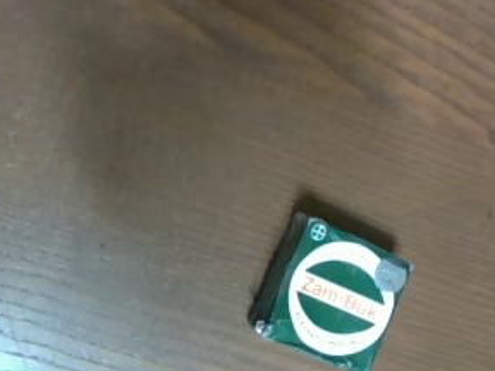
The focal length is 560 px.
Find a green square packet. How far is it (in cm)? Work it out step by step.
Position in the image: (325, 304)
Opposite edges: (306, 350), (354, 236)
Size in the image = √((354 - 306)² + (350 - 236)²) = 124 px
True size ≈ 5.9 cm
Distance from the camera = focal length · true size / size in the image = 560 · 5.9 / 124 = 26.6 cm
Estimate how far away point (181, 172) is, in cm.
27.3
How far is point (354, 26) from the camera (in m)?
0.30
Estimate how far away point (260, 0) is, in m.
0.28
